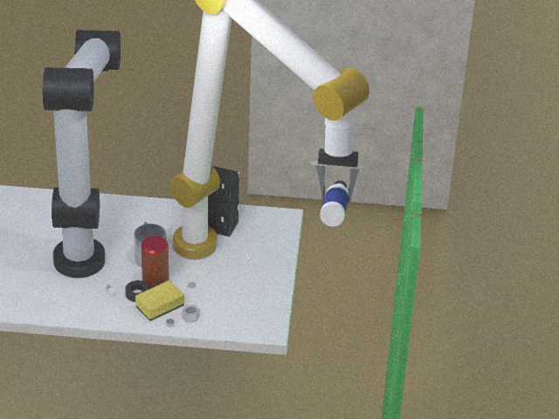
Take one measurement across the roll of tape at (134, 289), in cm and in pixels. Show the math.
True size: about 6.2 cm
Endpoints: (126, 297), (144, 281)
Size in pixels = sqrt((144 - 126)^2 + (297 - 281)^2) = 24 px
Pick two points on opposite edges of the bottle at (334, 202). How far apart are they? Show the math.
True size: about 5.0 cm
Endpoints: (324, 200), (346, 206)
Size in pixels = sqrt((346 - 324)^2 + (206 - 200)^2) = 23 px
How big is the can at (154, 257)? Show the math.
True size: about 12.4 cm
Endpoints: (154, 236), (155, 285)
Size in pixels = sqrt((155 - 154)^2 + (285 - 236)^2) = 49 px
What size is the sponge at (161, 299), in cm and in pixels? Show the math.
True size: about 10.9 cm
Endpoints: (139, 310), (180, 291)
Size in pixels = sqrt((180 - 139)^2 + (310 - 291)^2) = 45 px
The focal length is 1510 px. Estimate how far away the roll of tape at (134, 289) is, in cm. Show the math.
Distance from the camera = focal length * true size / size in pixels = 1510 * 6.2 / 24 = 390.1 cm
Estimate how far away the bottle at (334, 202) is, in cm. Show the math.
Distance from the camera = focal length * true size / size in pixels = 1510 * 5.0 / 23 = 328.3 cm
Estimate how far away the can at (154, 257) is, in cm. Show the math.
Distance from the camera = focal length * true size / size in pixels = 1510 * 12.4 / 49 = 382.1 cm
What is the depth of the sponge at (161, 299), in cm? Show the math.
Distance from the camera = focal length * true size / size in pixels = 1510 * 10.9 / 45 = 365.8 cm
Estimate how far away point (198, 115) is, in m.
3.506
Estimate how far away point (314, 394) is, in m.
4.520
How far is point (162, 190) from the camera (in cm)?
526.5
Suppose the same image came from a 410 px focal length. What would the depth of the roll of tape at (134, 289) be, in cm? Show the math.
Distance from the camera = focal length * true size / size in pixels = 410 * 6.2 / 24 = 105.9 cm
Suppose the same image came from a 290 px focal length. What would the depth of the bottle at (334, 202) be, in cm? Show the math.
Distance from the camera = focal length * true size / size in pixels = 290 * 5.0 / 23 = 63.0 cm
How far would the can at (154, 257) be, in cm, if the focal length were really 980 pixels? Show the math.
Distance from the camera = focal length * true size / size in pixels = 980 * 12.4 / 49 = 248.0 cm
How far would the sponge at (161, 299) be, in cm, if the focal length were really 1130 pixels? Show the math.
Distance from the camera = focal length * true size / size in pixels = 1130 * 10.9 / 45 = 273.7 cm
